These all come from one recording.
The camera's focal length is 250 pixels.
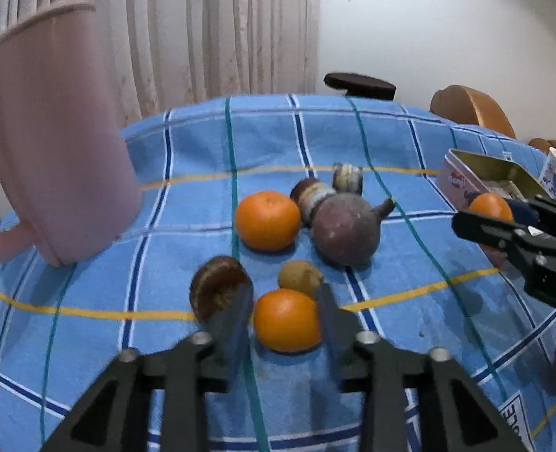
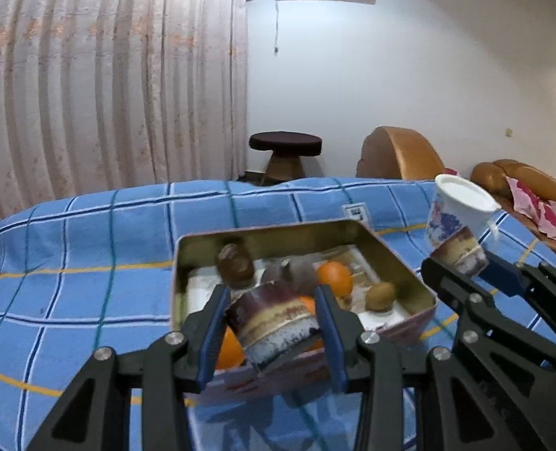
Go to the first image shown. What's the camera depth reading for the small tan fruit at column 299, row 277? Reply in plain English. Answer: Approximately 0.140 m.
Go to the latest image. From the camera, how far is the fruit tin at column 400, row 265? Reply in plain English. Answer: Its depth is about 0.210 m.
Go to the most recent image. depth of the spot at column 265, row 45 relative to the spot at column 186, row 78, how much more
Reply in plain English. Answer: The spot at column 265, row 45 is 0.600 m farther back.
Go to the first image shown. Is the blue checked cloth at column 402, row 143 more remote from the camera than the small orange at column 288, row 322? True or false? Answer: True.
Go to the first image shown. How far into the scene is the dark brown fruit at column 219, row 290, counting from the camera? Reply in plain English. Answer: Roughly 0.129 m.
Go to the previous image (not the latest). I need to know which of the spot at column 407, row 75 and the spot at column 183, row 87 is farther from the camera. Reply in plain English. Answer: I'd go with the spot at column 407, row 75.
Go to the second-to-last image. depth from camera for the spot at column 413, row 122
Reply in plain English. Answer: The camera is 0.278 m from the spot at column 413, row 122.
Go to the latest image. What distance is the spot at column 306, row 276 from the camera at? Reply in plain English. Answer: It's about 0.195 m away.
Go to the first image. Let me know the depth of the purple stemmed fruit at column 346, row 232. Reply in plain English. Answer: Roughly 0.150 m.
